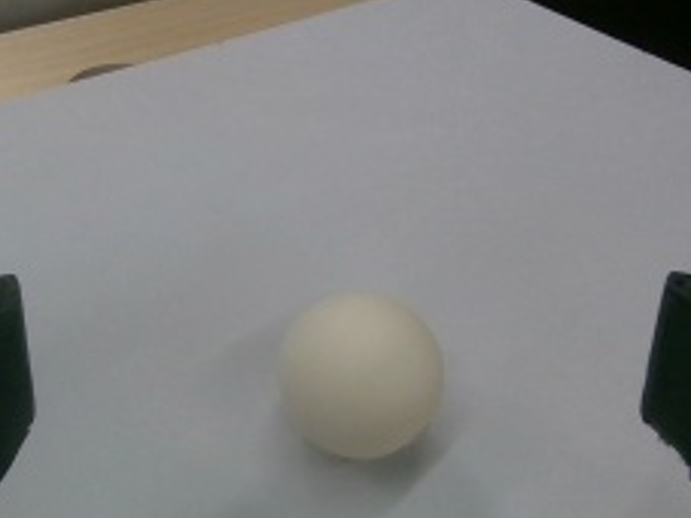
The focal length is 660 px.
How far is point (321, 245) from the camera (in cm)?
22.2
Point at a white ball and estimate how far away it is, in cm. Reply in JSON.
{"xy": [360, 348], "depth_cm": 14.5}
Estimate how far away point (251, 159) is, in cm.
25.3
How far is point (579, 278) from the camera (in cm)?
22.0
